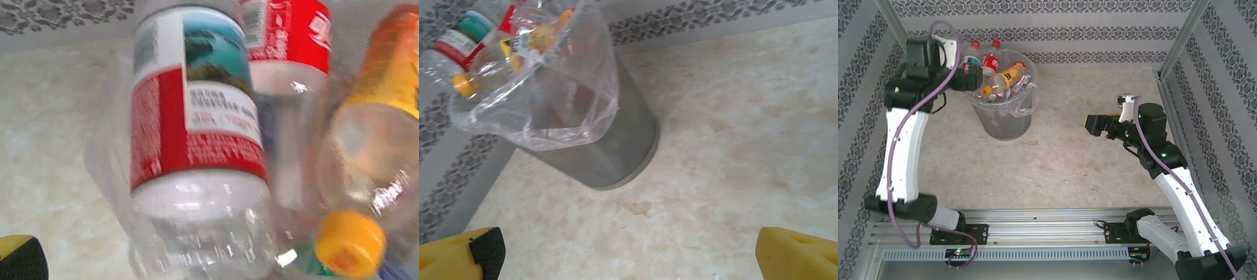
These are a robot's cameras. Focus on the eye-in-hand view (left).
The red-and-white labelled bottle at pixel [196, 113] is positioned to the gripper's left.
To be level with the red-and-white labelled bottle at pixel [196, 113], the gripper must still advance 4 inches.
